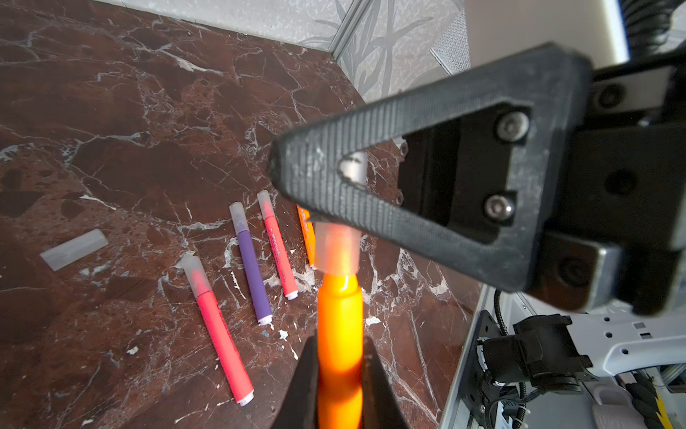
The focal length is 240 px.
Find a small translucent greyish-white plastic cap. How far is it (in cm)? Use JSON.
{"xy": [237, 210], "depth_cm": 29.0}
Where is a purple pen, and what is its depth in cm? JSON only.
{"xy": [255, 283], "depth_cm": 26.1}
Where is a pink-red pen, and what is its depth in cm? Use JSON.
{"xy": [229, 358], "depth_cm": 21.7}
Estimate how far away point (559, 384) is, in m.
0.32
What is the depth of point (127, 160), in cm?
25.7
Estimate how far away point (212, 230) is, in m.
0.27
